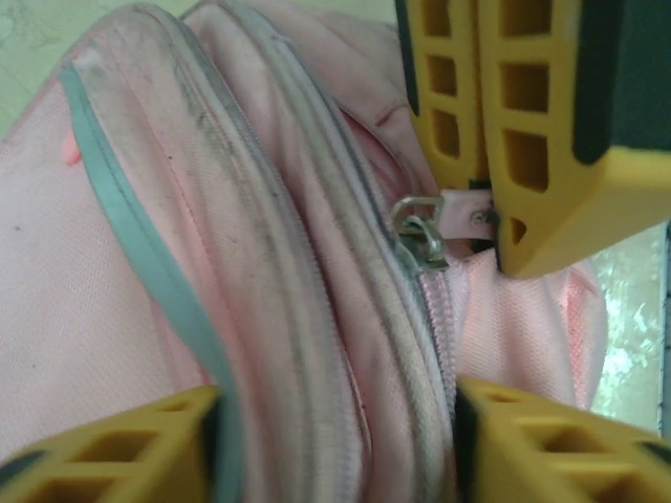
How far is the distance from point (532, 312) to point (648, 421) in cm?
18.1

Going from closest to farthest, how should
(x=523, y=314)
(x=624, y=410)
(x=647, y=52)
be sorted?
(x=647, y=52) < (x=523, y=314) < (x=624, y=410)

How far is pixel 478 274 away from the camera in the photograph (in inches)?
3.50

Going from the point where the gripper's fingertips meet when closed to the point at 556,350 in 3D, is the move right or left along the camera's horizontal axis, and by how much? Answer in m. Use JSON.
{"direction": "right", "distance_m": 0.050}

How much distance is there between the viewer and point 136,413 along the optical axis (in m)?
0.076

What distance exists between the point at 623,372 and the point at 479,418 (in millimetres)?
201

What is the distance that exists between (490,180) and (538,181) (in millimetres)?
12

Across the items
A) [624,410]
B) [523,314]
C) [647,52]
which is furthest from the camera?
[624,410]

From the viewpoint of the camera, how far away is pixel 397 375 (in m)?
0.078

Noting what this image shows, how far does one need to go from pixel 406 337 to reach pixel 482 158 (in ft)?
0.127

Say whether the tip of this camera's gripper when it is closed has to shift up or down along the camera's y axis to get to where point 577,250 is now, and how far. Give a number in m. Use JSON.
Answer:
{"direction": "up", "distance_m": 0.034}

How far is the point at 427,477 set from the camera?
76 mm

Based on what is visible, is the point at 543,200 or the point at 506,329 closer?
the point at 543,200

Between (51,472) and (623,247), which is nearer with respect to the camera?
(51,472)

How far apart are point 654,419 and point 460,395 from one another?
0.652 feet

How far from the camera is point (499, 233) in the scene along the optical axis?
8.4cm

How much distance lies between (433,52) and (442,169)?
0.025 m

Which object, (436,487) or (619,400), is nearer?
(436,487)

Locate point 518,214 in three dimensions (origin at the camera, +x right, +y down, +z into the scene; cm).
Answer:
(3.5, -0.6, 7.6)

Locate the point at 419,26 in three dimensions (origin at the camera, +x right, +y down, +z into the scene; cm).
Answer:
(1.8, -4.5, 8.1)

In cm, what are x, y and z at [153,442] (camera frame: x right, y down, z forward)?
(-2.9, 3.2, 6.7)

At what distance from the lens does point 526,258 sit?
0.079m

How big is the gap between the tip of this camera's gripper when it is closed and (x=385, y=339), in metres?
0.024

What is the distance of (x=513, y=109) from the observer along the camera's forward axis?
0.068m

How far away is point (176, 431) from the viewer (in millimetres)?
69

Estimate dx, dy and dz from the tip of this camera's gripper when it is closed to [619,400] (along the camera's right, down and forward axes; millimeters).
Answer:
(152, 46, 120)

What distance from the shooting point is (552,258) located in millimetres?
80
